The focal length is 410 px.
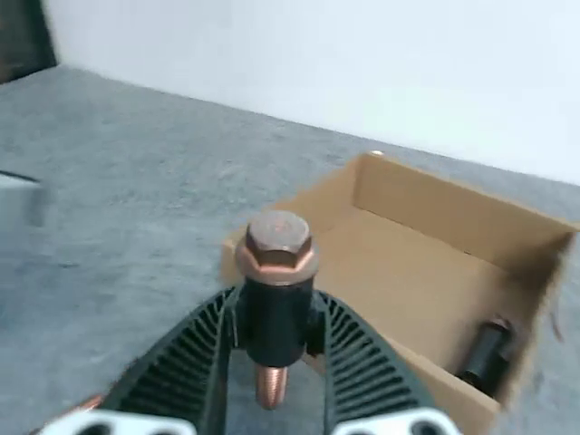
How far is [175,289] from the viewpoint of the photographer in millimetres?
266

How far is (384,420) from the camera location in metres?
0.075

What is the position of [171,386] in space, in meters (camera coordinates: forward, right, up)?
(0.084, -0.026, -0.034)

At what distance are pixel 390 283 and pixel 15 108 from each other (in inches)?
19.87

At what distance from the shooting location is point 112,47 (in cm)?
60.1

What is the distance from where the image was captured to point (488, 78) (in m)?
0.385

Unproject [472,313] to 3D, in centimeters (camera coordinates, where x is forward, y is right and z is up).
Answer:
(25.2, 10.5, -5.9)

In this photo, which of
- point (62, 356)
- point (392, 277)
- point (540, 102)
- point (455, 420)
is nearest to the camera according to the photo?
point (455, 420)

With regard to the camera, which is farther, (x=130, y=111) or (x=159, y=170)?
(x=130, y=111)

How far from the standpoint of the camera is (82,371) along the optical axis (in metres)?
0.216

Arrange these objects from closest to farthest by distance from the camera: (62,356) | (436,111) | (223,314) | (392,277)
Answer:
(223,314)
(62,356)
(392,277)
(436,111)

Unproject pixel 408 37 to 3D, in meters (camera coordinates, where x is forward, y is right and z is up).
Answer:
(0.402, 0.105, 0.177)

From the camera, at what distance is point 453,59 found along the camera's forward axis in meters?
0.392

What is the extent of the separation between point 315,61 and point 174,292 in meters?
0.314

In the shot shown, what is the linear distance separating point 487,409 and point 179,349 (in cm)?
12.2

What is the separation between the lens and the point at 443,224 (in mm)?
302

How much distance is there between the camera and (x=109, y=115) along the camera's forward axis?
1.620 ft

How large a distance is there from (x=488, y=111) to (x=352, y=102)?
0.144 metres

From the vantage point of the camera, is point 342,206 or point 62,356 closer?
point 62,356

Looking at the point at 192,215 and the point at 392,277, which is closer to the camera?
the point at 392,277

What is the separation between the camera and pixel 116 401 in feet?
0.252

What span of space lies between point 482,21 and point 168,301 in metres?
0.351

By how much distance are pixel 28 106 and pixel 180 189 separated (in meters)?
0.298
